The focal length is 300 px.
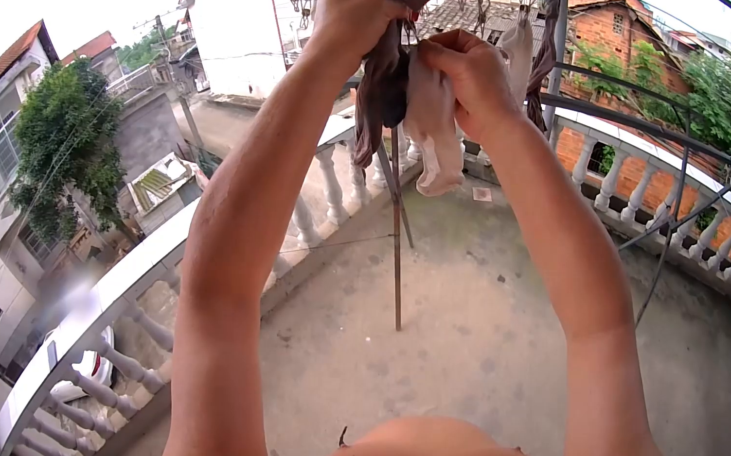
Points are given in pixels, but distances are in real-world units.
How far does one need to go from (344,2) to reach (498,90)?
14.6cm

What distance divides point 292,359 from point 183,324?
4.738 feet

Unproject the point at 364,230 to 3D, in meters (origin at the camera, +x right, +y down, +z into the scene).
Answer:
(-0.009, 0.014, 1.972)

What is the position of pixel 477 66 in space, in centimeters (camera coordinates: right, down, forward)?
(9.1, -13.5, 21.0)

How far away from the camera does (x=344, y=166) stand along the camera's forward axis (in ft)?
5.91

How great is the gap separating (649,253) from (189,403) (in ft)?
9.66

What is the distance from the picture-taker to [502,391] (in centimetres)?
120.4

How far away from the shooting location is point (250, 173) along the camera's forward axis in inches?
7.92

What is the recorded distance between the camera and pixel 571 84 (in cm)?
447.3

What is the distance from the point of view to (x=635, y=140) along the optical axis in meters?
1.23

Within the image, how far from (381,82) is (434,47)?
6.0 cm

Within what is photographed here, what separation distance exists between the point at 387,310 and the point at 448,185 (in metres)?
1.36

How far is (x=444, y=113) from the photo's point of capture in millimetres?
266

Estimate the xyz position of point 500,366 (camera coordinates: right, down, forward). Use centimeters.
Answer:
(68.7, 72.1, 131.5)

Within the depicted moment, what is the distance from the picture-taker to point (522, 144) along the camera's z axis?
0.22 m

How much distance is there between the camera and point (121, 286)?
87.8 cm

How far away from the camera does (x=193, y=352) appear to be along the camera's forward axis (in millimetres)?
176
